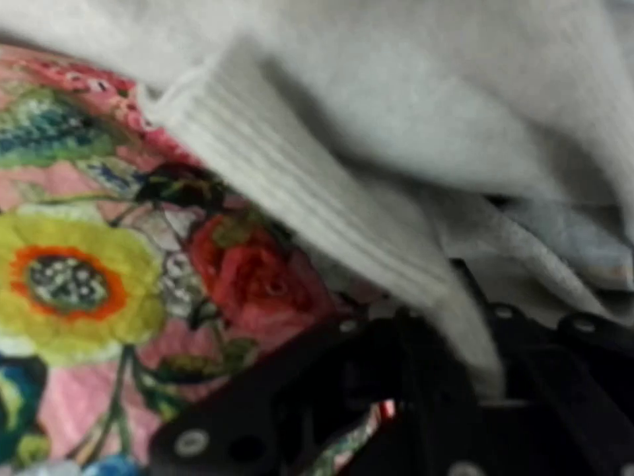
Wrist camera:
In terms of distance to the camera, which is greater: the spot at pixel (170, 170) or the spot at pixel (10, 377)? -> The spot at pixel (170, 170)
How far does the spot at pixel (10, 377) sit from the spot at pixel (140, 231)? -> 4.2 cm
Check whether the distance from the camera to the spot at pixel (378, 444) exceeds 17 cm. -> No
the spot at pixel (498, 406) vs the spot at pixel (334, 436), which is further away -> The spot at pixel (334, 436)
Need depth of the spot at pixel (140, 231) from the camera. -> 12.4 cm
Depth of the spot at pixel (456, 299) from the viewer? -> 11.3 cm
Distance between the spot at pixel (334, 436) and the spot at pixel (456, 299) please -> 4.4 cm
